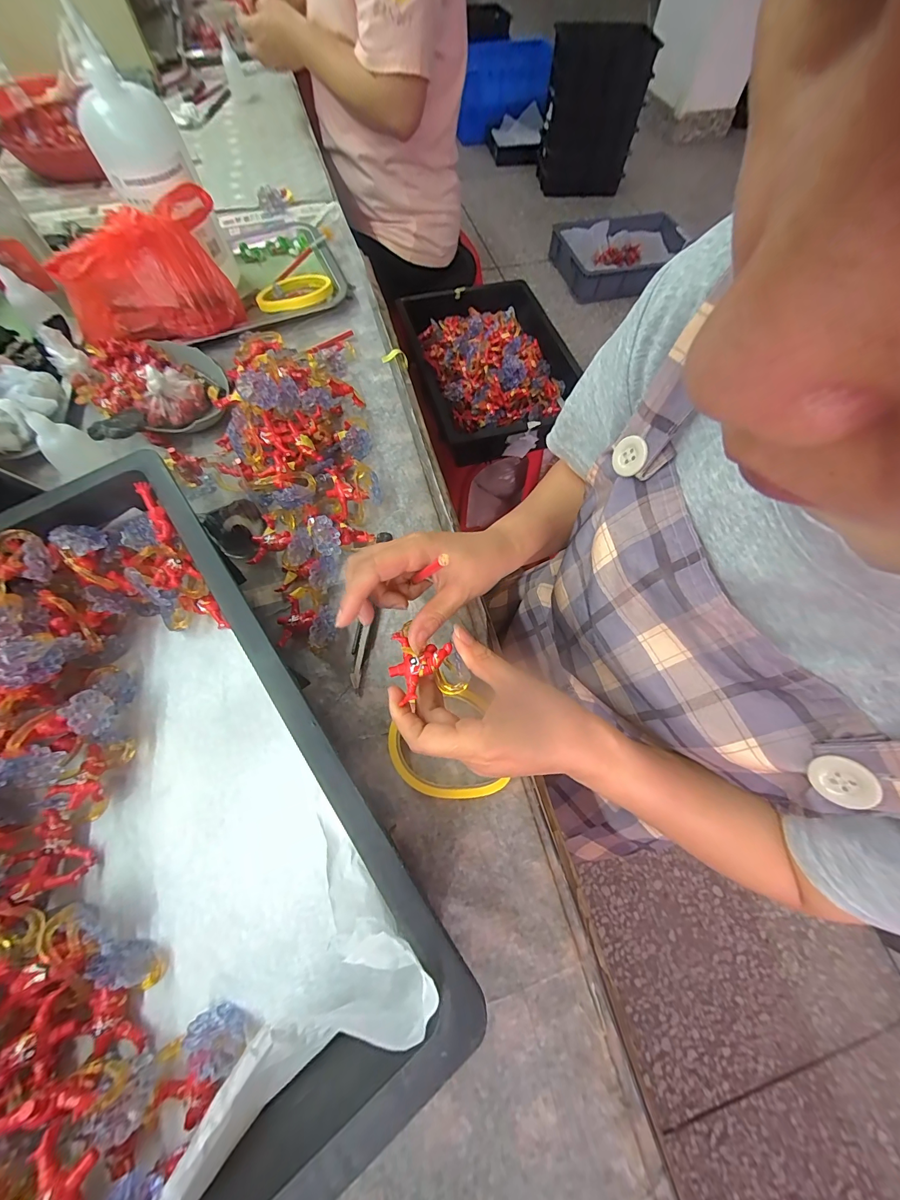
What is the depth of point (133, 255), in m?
0.401
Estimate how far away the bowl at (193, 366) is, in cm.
43.0
